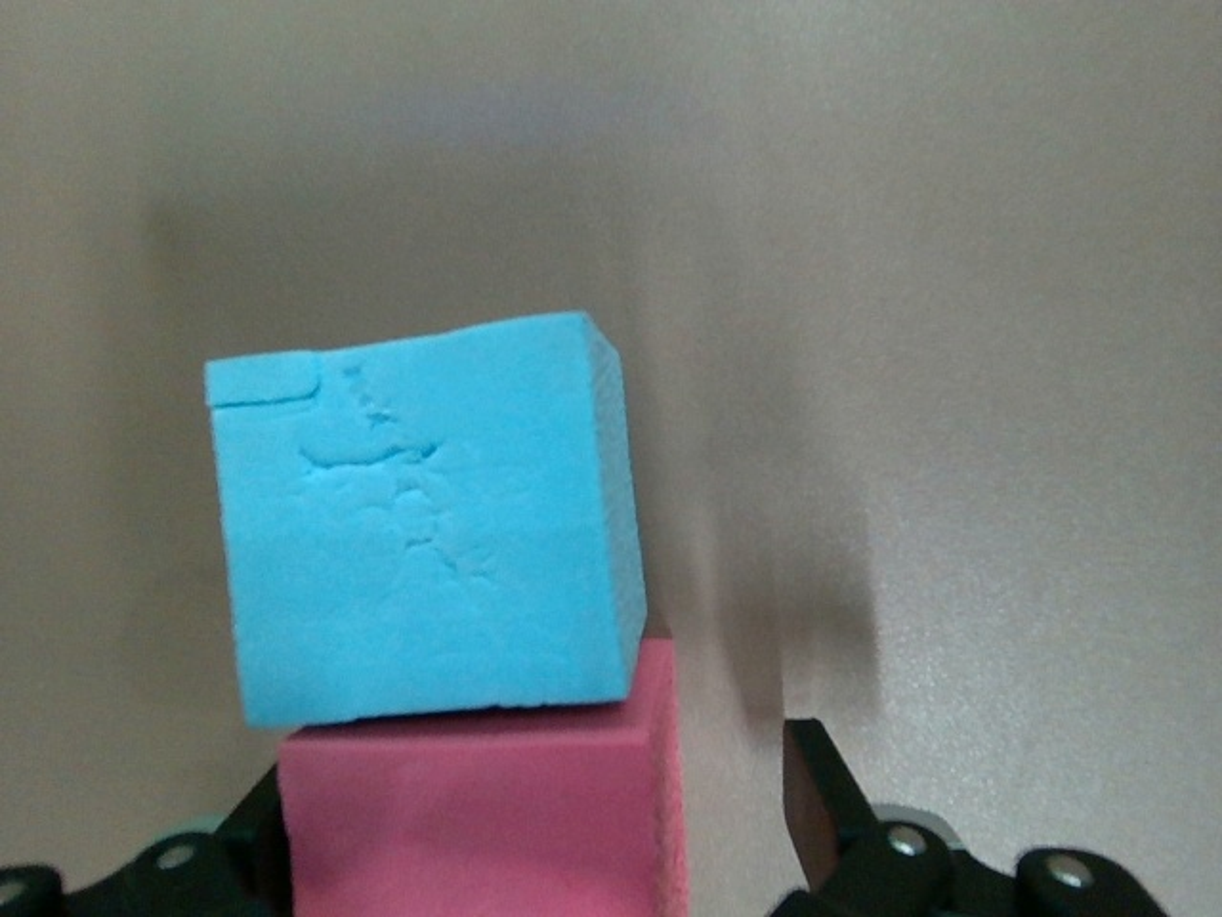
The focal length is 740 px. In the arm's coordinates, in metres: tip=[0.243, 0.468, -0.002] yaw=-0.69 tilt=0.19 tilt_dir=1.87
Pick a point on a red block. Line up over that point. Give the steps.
Red block: pixel (480, 812)
Going straight down, the gripper lands at: (566, 730)
Error right in the image ≈ -0.001 m
Error up in the image ≈ 0.009 m (as if seen from straight overhead; perspective puts the point's pixel below the landing spot)
Image right, in the arm's axes = (cos(yaw), sin(yaw)) = (cos(-0.69), sin(-0.69)) = (0.771, -0.637)
Image up, in the arm's axes = (-sin(yaw), cos(yaw)) = (0.637, 0.771)
Move = error right × image right + error up × image up = -0.001 × (0.771, -0.637) + 0.009 × (0.637, 0.771) = (0.005, 0.008) m
Target = tip + move = (0.243, 0.468) + (0.005, 0.008) = (0.248, 0.476) m
Length of the move = √(0.005² + 0.008²) = 0.009 m
Lined up already (within 0.02 m)? 0.009 < 0.02, so yes
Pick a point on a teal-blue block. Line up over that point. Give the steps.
Teal-blue block: pixel (422, 547)
Going straight down, the gripper lands at: (566, 730)
Error right in the image ≈ -0.010 m
Error up in the image ≈ 0.047 m
Image right, in the arm's axes = (cos(yaw), sin(yaw)) = (cos(-0.69), sin(-0.69)) = (0.771, -0.637)
Image up, in the arm's axes = (-sin(yaw), cos(yaw)) = (0.637, 0.771)
Move = error right × image right + error up × image up = -0.010 × (0.771, -0.637) + 0.047 × (0.637, 0.771) = (0.022, 0.043) m
Target = tip + move = (0.243, 0.468) + (0.022, 0.043) = (0.265, 0.511) m
Length of the move = √(0.022² + 0.043²) = 0.048 m
Lined up already (within 0.02 m)? 0.048 ≥ 0.02, so no
